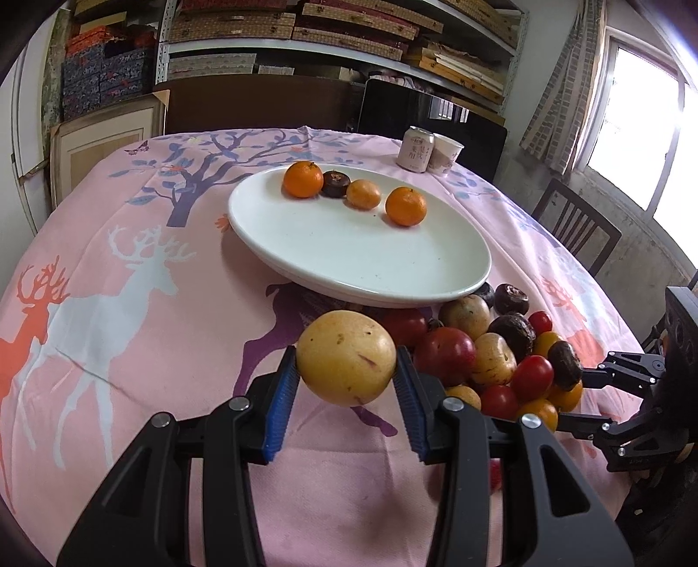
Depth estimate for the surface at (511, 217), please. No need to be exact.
410 millimetres
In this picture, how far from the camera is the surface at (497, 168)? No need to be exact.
1450 millimetres
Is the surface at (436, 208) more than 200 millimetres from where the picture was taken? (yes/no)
yes
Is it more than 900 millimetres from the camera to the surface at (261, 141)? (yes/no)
no
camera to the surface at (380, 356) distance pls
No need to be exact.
101 millimetres
